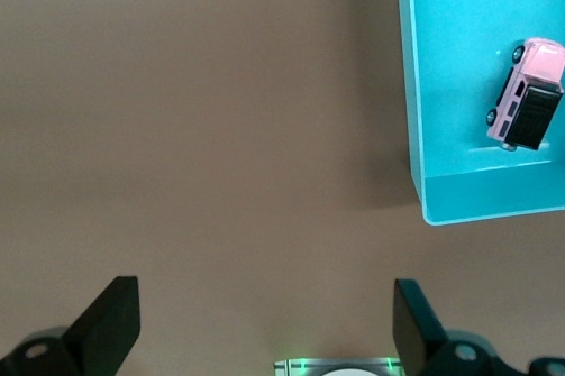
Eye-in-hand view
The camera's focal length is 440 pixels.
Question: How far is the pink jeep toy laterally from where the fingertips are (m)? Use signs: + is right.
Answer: +0.272

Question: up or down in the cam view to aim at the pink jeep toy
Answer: up

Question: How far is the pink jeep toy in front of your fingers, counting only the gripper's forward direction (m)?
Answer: 0.320

